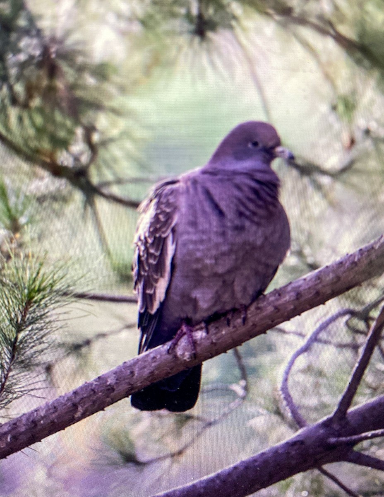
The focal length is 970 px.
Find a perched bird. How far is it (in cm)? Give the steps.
Pixel: (207, 248)
Endpoints: (141, 409), (260, 122)
Size in the image = √((260 - 141)² + (409 - 122)²) = 311 px
Real size ≈ 30.0 cm
Distance = focal length × real size / size in the image = 970 × 30.0 / 311 = 93.6 cm
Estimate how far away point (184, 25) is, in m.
0.96
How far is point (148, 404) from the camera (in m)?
0.96
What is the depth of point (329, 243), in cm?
95.9
